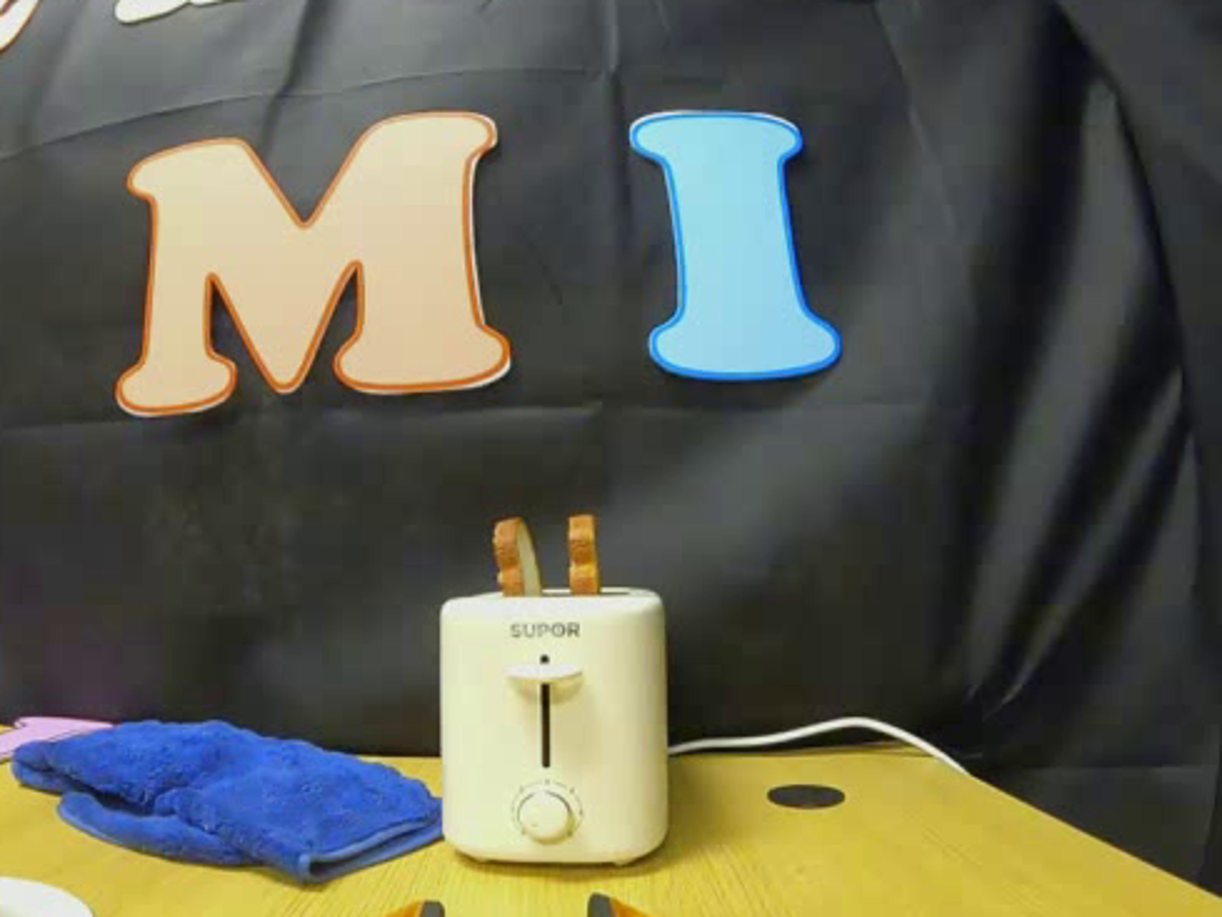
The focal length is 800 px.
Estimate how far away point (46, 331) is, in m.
0.734
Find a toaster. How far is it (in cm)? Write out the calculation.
Pixel: (551, 653)
Edges: (441, 725), (665, 725)
Size in pixels = 665 - 441 = 224 px
True size ~ 12.8 cm
Depth = focal length * true size / size in pixels = 800 * 12.8 / 224 = 45.7 cm
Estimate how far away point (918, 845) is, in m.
0.419
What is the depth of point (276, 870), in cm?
42.9
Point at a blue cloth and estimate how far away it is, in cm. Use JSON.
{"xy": [206, 790], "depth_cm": 47.6}
